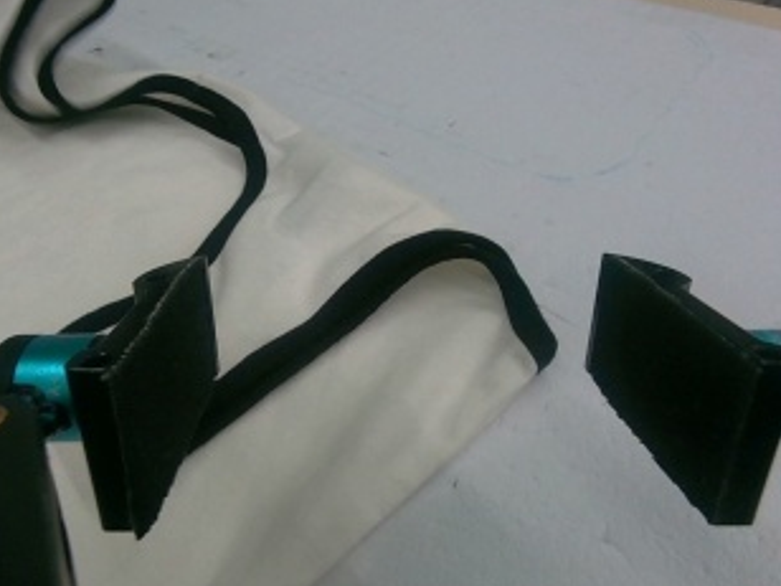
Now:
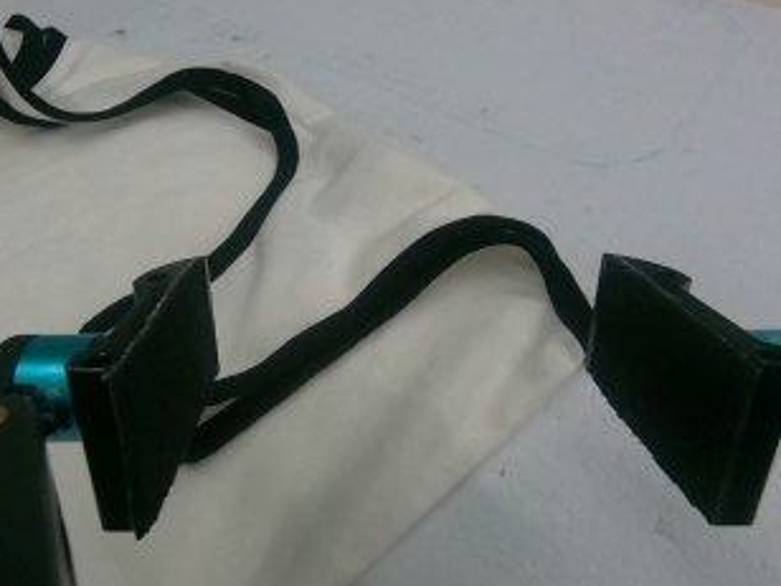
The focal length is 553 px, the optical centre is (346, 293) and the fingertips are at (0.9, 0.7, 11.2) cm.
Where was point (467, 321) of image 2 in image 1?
[424, 334]
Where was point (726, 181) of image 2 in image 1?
[685, 193]
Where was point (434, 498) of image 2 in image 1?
[387, 509]
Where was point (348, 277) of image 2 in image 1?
[310, 293]
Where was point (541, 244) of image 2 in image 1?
[498, 258]
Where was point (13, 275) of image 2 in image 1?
out of view
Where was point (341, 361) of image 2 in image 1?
[298, 376]
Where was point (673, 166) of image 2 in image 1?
[634, 178]
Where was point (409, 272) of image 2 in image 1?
[369, 286]
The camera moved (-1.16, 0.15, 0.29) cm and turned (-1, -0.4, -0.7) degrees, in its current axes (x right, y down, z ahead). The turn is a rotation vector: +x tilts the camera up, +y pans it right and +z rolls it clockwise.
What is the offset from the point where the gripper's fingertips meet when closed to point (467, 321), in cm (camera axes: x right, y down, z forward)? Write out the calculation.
Match in image 1: (424, 334)
Lens distortion: small
Without the rotation = (424, 334) rotated by (1, 0.4, 0.7) degrees = (427, 325)
Parallax in x = 427 - 467 = -40 px
Pixels from centre = 427 - 346 = 81 px
Depth = (focal length * move right - pixels from centre * move ahead) / parallax = (553 * (-1.16) - 81 * 0.29) / (-40) = (-641.48 - 23.49) / (-40) = -664.97 / (-40) = 16.6 cm
Right of the camera = (x - centre x) * depth / focal length = (467 - 346) * 16.6 / 553 = 3.6 cm
Down from the camera = (y - centre y) * depth / focal length = (321 - 293) * 16.6 / 553 = 0.8 cm
Offset = (right, down, depth) - fingertips = (3.6, 0.8, 16.6) - (0.9, 0.7, 11.2) = (2.7, 0.1, 5.4) cm
Would the fingertips close on that exact spot? no
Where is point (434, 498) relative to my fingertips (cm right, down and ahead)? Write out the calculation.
Match in image 1: (387, 509)
Lens distortion: small
Without the rotation = (387, 509) rotated by (1, 0.4, 0.7) degrees = (388, 499)
Parallax in x = 388 - 434 = -46 px
Pixels from centre = 388 - 346 = 42 px
Depth = (focal length * move right - pixels from centre * move ahead) / parallax = (553 * (-1.16) - 42 * 0.29) / (-46) = (-641.48 - 12.18) / (-46) = -653.66 / (-46) = 14.2 cm
Right of the camera = (x - centre x) * depth / focal length = (434 - 346) * 14.2 / 553 = 2.3 cm
Down from the camera = (y - centre y) * depth / focal length = (498 - 293) * 14.2 / 553 = 5.3 cm
Offset = (right, down, depth) - fingertips = (2.3, 5.3, 14.2) - (0.9, 0.7, 11.2) = (1.4, 4.6, 3.0) cm
Would the fingertips close on that exact spot? no
